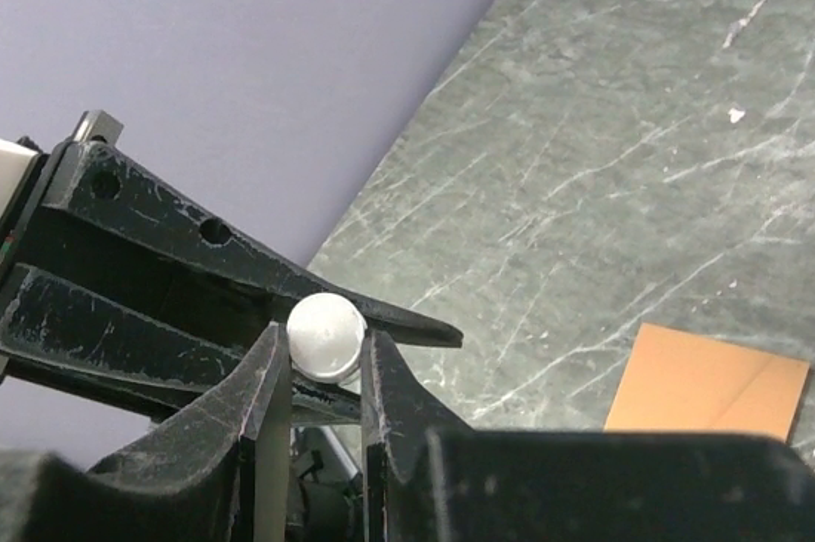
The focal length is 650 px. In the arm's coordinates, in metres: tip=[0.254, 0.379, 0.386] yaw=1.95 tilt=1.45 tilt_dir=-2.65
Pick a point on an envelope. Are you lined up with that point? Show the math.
Envelope: pixel (701, 382)
Going straight down, the gripper lands at: (776, 525)
Offset right in the picture ≈ -0.017 m
Offset up in the picture ≈ 0.092 m
Picture right, in the arm's axes = (cos(yaw), sin(yaw)) = (cos(1.95), sin(1.95)) = (-0.370, 0.929)
Picture up, in the arm's axes = (-sin(yaw), cos(yaw)) = (-0.929, -0.370)
Move = offset right · picture right + offset up · picture up = -0.017 · (-0.370, 0.929) + 0.092 · (-0.929, -0.370) = (-0.079, -0.050) m
New position = tip + move = (0.254, 0.379) + (-0.079, -0.050) = (0.175, 0.329) m
Length of the move = √((-0.079)² + (-0.050)²) = 0.093 m
Lined up (within 0.02 m)? 0.093 ≥ 0.02, so no
